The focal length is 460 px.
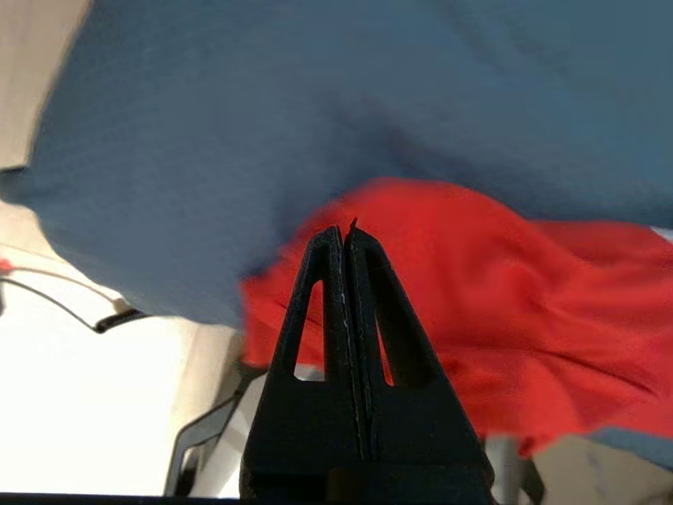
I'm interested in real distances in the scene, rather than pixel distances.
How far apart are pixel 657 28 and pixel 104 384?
0.914 m

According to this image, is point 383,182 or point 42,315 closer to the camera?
point 383,182

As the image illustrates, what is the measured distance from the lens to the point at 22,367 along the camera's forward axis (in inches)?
30.92

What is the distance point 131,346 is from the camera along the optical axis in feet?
2.716

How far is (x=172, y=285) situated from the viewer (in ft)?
0.862

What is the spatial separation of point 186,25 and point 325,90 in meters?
0.072

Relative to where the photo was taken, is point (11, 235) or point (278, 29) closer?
point (278, 29)

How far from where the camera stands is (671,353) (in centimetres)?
25.5

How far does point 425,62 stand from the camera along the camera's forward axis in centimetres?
22.6

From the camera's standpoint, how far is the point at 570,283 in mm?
229

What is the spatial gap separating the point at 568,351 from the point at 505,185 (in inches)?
3.71

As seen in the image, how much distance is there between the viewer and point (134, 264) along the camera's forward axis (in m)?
0.256

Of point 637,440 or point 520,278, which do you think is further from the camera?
point 637,440

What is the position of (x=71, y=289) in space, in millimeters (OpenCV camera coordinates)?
(-474, 66, 783)

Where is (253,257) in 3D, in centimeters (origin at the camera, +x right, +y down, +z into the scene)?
(-4.6, 0.3, 24.8)

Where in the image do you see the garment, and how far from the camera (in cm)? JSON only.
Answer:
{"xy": [519, 301], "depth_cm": 23.7}

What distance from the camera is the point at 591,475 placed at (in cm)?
106.2

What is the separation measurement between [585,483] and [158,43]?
4.064 ft
